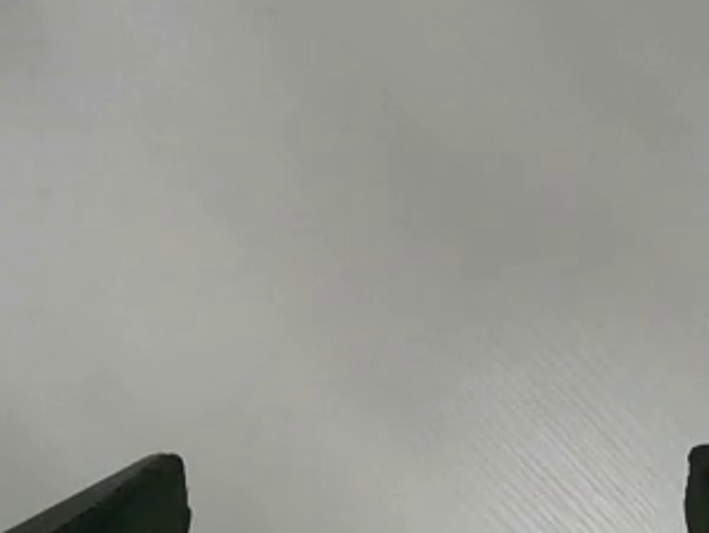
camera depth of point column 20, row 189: 33.3 centimeters
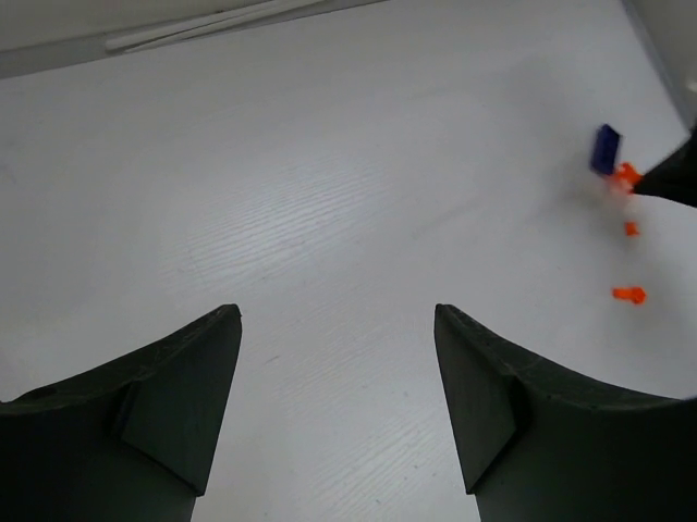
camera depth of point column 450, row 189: 44.0 centimeters
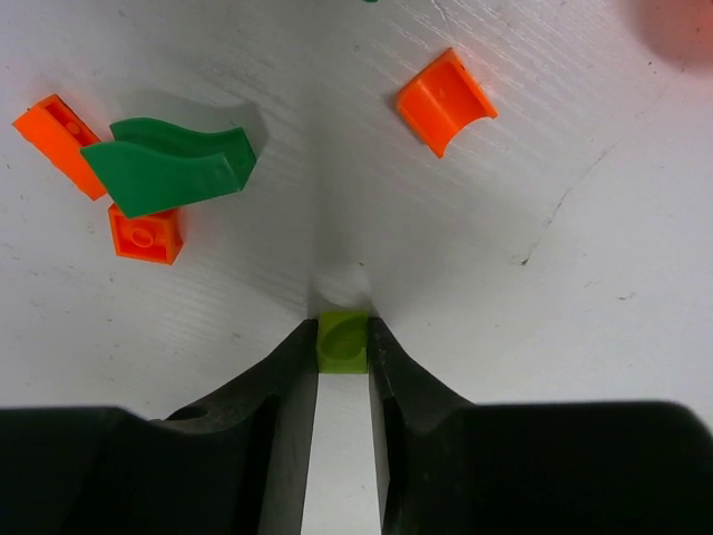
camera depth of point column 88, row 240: 13.2 centimeters
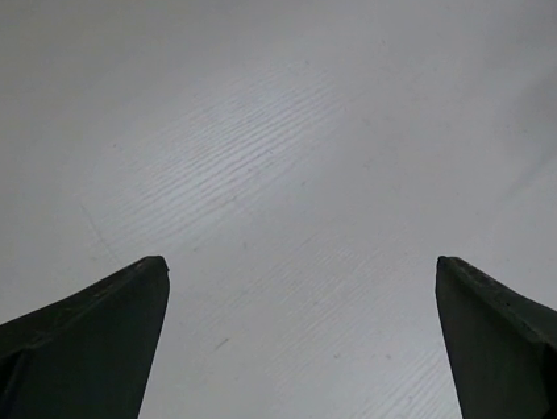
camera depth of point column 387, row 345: 37.7 centimeters
